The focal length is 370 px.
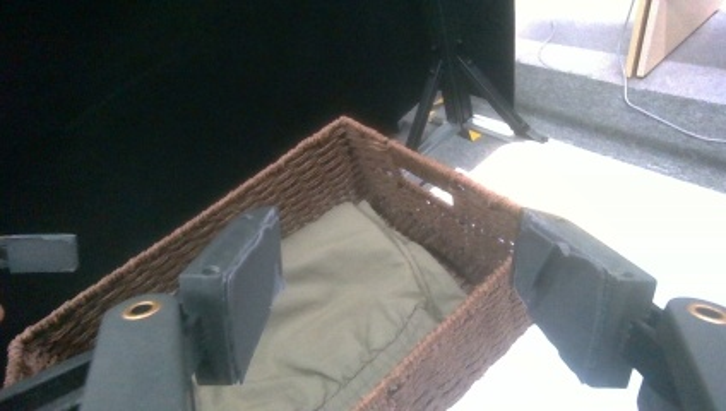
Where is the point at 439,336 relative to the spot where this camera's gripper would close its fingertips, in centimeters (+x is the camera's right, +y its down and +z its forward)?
(3.7, 7.2, 11.0)

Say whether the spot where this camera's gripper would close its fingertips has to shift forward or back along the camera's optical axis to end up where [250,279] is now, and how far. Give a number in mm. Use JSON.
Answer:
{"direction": "back", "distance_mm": 37}

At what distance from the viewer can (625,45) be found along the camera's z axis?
1.593m

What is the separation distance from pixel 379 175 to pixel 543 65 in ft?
5.296

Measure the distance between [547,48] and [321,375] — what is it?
6.362ft

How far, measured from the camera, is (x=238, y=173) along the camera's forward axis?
1128mm

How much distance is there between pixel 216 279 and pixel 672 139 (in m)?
1.564

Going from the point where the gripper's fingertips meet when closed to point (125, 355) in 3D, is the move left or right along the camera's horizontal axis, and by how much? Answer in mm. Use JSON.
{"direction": "left", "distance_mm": 42}

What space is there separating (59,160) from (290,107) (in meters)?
0.594

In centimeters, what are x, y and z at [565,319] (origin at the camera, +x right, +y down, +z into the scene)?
(4.1, 2.3, 7.5)

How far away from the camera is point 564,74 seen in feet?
5.266

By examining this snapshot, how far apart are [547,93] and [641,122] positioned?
375 millimetres

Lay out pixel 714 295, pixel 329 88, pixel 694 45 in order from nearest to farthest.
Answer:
pixel 714 295 < pixel 329 88 < pixel 694 45

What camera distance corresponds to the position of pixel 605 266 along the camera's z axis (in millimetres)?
66

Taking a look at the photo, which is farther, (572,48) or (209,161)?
(572,48)

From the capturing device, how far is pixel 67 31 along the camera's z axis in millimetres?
772

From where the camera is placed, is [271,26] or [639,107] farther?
[639,107]

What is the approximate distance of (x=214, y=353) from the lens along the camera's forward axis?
0.068 m

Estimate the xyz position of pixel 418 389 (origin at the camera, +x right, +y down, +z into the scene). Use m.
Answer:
(0.037, 0.122, 0.246)

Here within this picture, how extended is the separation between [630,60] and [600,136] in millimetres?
371

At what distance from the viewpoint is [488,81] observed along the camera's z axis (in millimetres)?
1356

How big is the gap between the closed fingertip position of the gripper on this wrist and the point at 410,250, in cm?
26.0

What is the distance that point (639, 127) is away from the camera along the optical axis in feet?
4.219

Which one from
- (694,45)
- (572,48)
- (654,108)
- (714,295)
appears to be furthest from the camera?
(572,48)

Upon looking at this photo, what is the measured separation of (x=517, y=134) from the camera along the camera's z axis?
4.617ft

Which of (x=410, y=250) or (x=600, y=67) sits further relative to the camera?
(x=600, y=67)

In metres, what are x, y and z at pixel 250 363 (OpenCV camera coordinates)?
(-0.110, 0.156, 0.365)
